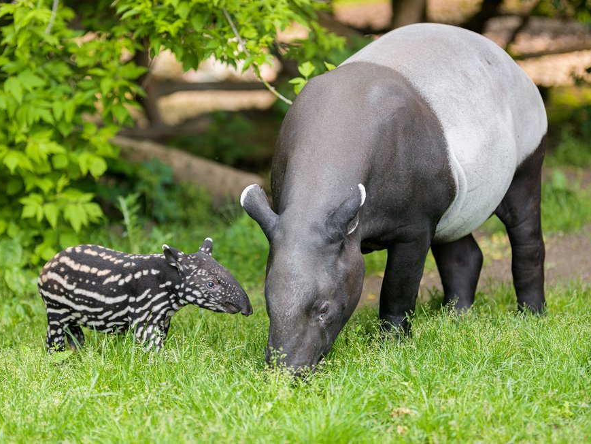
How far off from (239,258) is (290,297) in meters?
7.12

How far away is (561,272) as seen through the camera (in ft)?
46.5

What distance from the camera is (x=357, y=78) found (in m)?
9.24

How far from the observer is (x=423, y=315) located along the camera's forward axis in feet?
34.9

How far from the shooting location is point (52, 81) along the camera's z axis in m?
13.7

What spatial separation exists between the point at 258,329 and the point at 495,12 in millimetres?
13612

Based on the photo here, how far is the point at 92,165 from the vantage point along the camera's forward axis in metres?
13.6

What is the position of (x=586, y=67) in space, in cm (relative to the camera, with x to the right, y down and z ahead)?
(362, -191, 2062)

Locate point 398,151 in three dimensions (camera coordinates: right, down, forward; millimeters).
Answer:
(552, -376, 8853)

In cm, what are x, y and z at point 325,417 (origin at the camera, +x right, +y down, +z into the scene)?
(13, 84, 714)

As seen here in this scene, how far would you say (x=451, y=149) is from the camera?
31.1 ft

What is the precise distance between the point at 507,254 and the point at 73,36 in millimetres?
4675

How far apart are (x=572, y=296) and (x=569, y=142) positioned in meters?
9.21

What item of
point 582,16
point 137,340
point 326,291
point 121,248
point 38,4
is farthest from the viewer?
point 582,16

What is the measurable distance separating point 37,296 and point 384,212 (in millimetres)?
4946

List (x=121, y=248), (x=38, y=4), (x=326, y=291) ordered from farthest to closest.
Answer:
(x=121, y=248)
(x=38, y=4)
(x=326, y=291)

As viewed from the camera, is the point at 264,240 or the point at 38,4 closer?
the point at 38,4

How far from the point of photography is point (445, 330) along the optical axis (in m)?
9.52

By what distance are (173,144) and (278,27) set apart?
37.5 feet

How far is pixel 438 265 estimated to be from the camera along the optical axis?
39.4ft

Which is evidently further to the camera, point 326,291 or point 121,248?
point 121,248

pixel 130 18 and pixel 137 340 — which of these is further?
pixel 130 18

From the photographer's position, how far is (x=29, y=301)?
12620 millimetres
